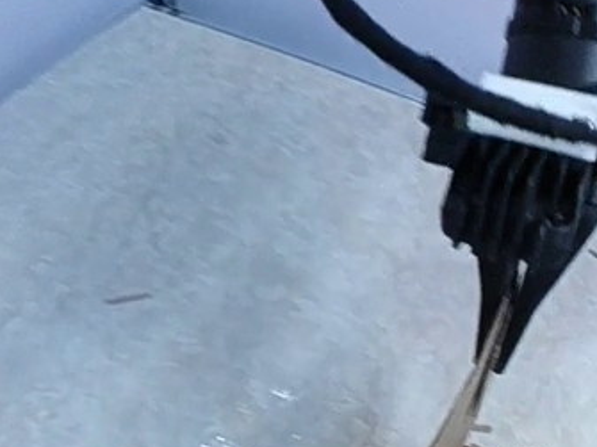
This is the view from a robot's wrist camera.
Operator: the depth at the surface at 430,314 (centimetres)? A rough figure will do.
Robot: 50
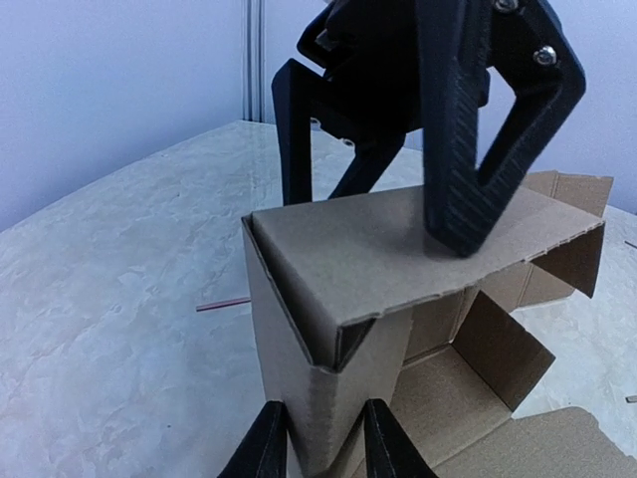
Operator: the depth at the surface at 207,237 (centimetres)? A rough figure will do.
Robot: 27
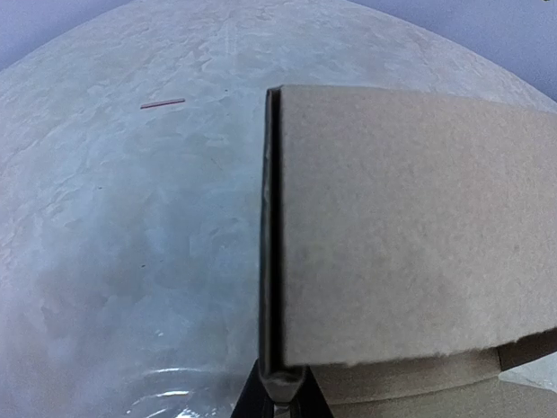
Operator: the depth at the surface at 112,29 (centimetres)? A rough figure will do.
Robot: 32
